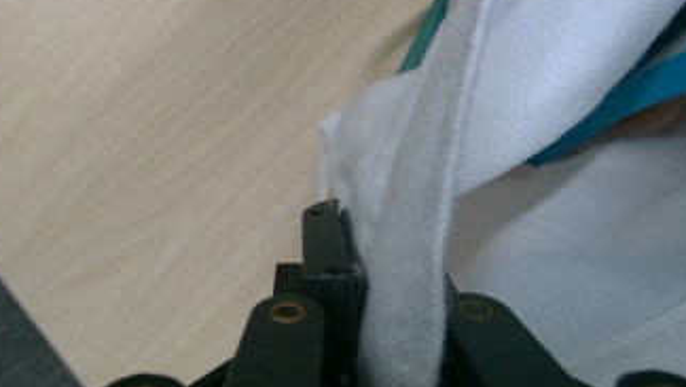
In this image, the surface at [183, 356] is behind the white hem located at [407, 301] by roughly 16.4 cm.
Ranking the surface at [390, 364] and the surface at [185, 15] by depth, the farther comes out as the surface at [185, 15].
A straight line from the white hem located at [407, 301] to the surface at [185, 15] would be 26.3 cm long.
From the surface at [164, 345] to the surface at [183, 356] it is 1.2 cm.
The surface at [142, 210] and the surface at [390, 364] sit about 21.7 cm from each other.
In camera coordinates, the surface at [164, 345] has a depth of 24.0 cm.
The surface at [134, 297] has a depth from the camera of 24.5 cm.
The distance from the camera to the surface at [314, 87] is 26.9 cm.
